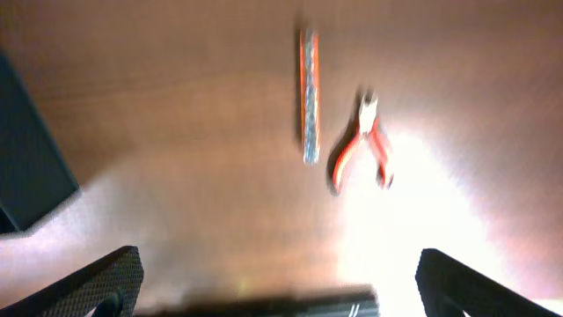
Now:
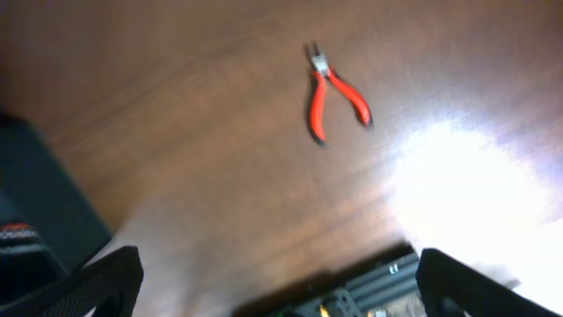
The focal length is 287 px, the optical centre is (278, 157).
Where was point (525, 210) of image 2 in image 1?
hidden
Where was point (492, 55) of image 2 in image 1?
[524, 160]
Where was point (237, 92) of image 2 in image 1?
[268, 109]
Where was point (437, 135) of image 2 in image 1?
[443, 212]
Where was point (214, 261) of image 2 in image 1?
[184, 259]
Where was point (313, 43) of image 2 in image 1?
[369, 88]
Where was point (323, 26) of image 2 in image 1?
[386, 75]
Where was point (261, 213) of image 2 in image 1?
[249, 231]
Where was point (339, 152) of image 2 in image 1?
[347, 200]
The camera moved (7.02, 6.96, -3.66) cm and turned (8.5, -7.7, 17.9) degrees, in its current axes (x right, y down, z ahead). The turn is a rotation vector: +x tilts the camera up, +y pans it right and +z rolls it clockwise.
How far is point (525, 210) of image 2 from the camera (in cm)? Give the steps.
Same point in image 1: hidden, so can't triangulate
Depth by eye: about 36.3 cm
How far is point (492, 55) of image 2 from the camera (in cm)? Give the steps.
Same point in image 1: (524, 160)
Lens distortion: small
With the camera's turn undone = (524, 160) rotated by (-8.5, 7.7, -17.9) degrees = (591, 113)
Disparity in x = 591 - 492 = 99 px
Pixels from centre = 591 - 278 = 313 px
Depth = (focal length * move right - pixels from centre * move ahead) / disparity = (287 * 7.02 - 313 * (-3.66)) / 99 = (2014.74 - (-1145.58)) / 99 = 3160.32 / 99 = 31.9 cm
